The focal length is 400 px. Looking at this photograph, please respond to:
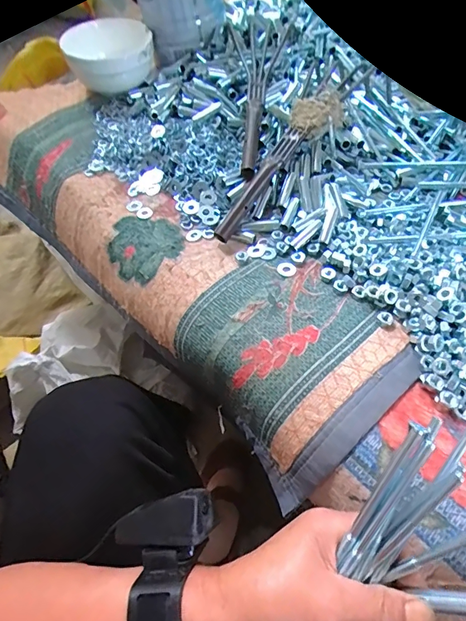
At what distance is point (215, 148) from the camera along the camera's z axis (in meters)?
0.495

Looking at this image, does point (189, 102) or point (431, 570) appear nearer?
point (431, 570)

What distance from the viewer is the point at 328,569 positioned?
0.235 m

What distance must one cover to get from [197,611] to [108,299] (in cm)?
34.9

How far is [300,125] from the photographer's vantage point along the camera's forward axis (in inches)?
17.65

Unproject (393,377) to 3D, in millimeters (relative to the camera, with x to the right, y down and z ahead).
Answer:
(135, 57, 339)

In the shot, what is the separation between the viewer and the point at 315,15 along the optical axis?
615mm

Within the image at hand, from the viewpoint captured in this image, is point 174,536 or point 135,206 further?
point 135,206

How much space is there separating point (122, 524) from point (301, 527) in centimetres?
12.5

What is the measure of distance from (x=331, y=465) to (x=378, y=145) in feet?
1.254

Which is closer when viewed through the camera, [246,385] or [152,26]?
[246,385]

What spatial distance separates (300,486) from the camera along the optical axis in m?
0.333

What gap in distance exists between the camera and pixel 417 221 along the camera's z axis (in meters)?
0.434

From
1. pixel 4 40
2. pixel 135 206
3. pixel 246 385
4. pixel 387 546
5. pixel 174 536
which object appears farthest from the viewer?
pixel 4 40

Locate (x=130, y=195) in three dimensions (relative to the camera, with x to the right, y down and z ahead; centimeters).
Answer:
(-12.7, -14.2, 49.8)

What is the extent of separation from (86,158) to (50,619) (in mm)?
504

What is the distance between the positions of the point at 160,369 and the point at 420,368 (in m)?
0.523

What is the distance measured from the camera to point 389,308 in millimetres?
374

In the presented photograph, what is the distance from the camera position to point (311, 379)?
335 mm

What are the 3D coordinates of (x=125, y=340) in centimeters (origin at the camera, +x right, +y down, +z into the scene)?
(-19.7, 5.4, 73.5)

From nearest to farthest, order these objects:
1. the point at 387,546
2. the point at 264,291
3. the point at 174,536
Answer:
the point at 387,546, the point at 174,536, the point at 264,291

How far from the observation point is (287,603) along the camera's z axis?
22.2cm

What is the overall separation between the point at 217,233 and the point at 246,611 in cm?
31.6
